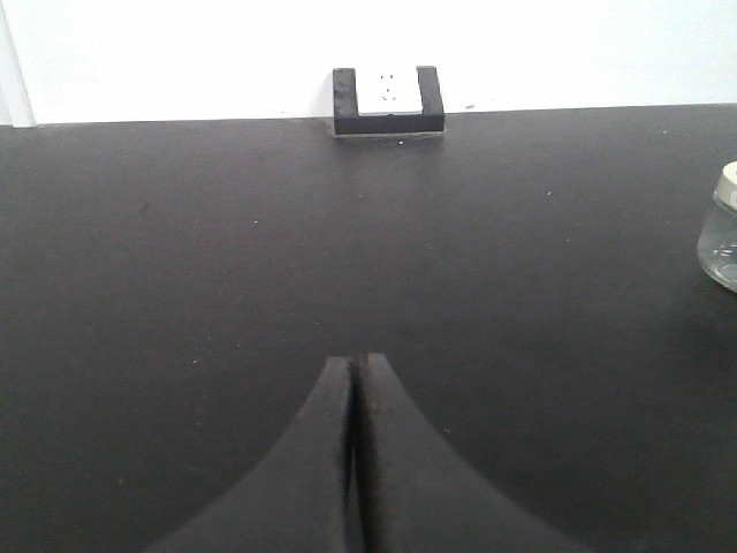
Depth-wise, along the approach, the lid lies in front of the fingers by 10.8 in.
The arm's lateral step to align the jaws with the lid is 10.2 in to the right.
